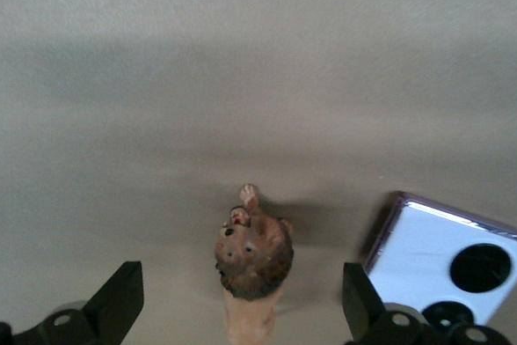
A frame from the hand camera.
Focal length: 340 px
The gripper's remaining advance to be level with the phone at <450, 258> is 0.7 in.
In this image, the depth of the lion statue at <252, 263> is roughly 5.2 in.
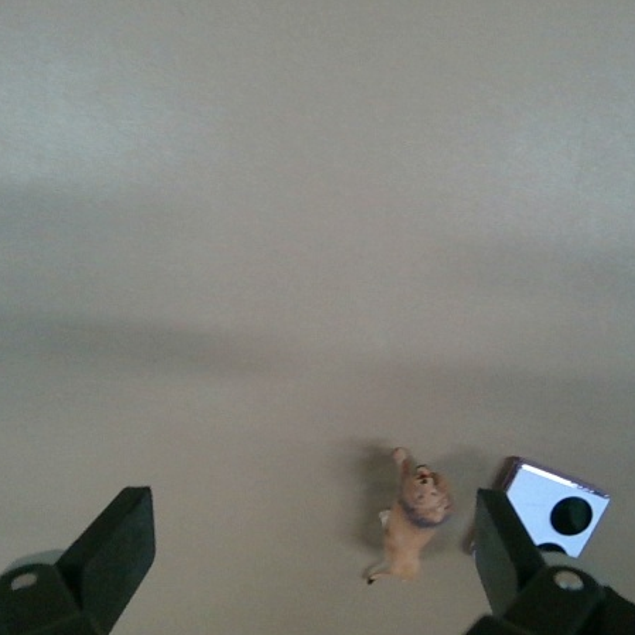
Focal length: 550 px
The gripper's remaining advance to be level with the phone at <556, 508> is 8.7 in.
